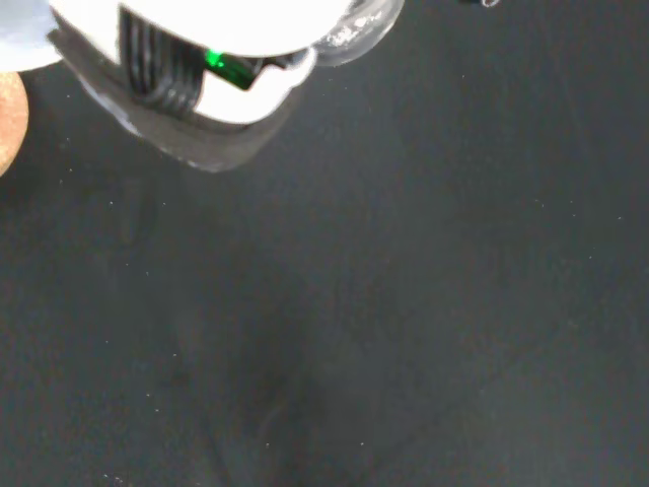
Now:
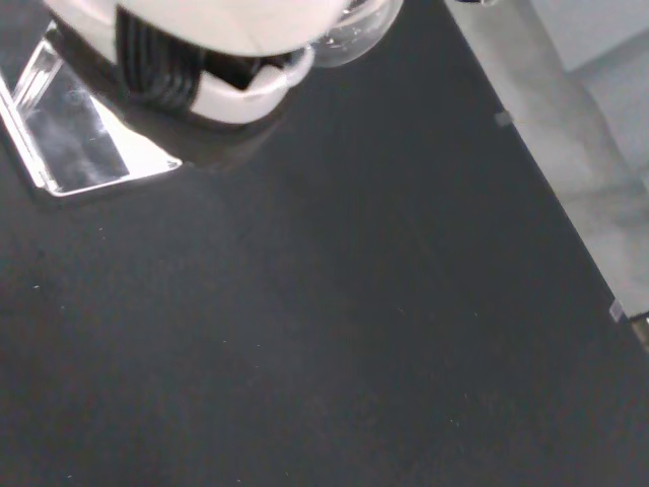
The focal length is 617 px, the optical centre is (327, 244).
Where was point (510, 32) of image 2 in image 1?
out of view
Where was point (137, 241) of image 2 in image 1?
[294, 110]
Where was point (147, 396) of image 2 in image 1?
[295, 259]
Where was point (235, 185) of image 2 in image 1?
[391, 53]
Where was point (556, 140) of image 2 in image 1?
out of view
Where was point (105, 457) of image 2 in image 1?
[258, 308]
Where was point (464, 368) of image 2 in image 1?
[597, 263]
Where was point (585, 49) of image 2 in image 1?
out of view
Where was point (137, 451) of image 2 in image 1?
[284, 307]
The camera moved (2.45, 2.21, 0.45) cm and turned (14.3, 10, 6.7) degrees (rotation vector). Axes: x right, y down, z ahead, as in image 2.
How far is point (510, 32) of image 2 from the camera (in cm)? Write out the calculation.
Same point in image 1: out of view, so can't triangulate
Depth by eye ≈ 79.2 cm
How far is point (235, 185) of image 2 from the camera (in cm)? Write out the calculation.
Same point in image 1: (391, 53)
Lens distortion: small
Without the rotation = (391, 53) rotated by (-14.3, -10, -6.7) degrees = (269, 213)
Parallax in x = 269 - 235 = 34 px
Pixels from centre = 269 - 327 = -58 px
Depth = (focal length × move right - pixels from centre × move ahead) / parallax = (617 × 2.45 - (-58) × 0.45) / 34 = (1511.65 - (-26.1)) / 34 = 1537.75 / 34 = 45.2 cm
